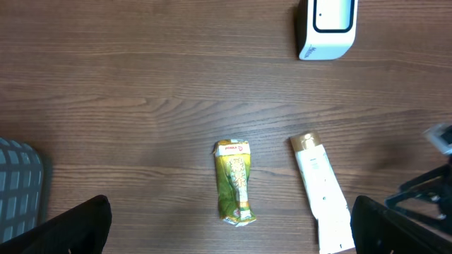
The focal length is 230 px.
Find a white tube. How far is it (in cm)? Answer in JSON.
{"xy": [325, 196], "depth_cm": 37.7}
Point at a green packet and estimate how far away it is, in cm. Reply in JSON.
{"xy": [233, 154], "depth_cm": 37.1}
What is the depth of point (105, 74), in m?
0.417
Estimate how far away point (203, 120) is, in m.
0.419
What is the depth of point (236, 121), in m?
0.423
